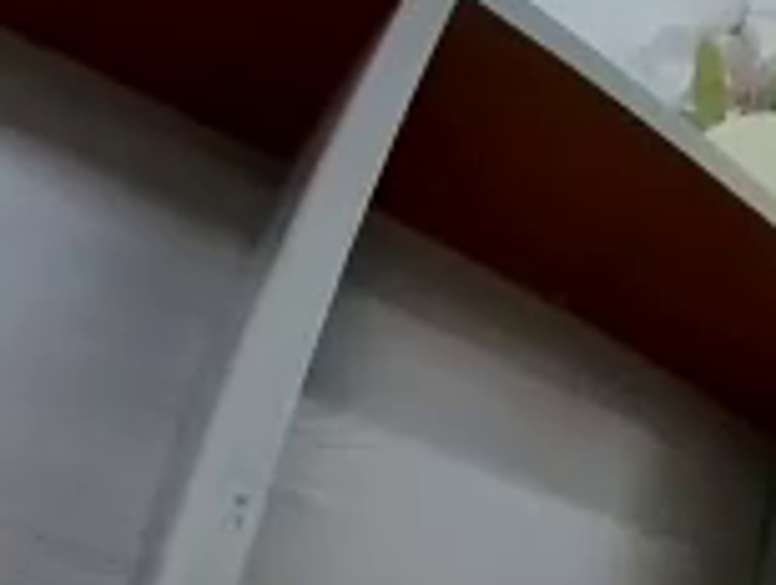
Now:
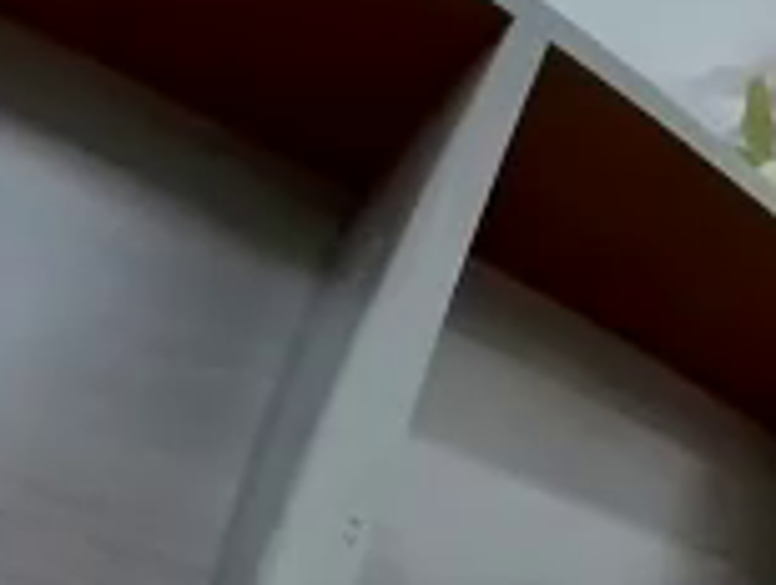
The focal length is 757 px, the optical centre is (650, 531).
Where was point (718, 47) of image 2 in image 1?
[666, 8]
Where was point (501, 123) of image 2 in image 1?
[406, 76]
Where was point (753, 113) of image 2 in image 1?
[703, 77]
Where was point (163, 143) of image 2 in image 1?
[85, 117]
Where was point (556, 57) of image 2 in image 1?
[471, 9]
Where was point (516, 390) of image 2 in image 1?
[459, 368]
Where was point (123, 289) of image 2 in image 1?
[43, 268]
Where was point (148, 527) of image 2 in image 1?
[71, 512]
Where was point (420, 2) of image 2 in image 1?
out of view
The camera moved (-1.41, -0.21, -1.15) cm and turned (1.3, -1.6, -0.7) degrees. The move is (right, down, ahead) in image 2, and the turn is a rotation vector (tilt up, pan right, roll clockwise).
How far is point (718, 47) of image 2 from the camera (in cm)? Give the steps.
In image 1: (666, 8)
Lens distortion: too large to triangulate
Depth by eye ≈ 42.1 cm
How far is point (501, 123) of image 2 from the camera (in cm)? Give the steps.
In image 1: (406, 76)
Lens distortion: too large to triangulate
Depth by eye ≈ 18.3 cm
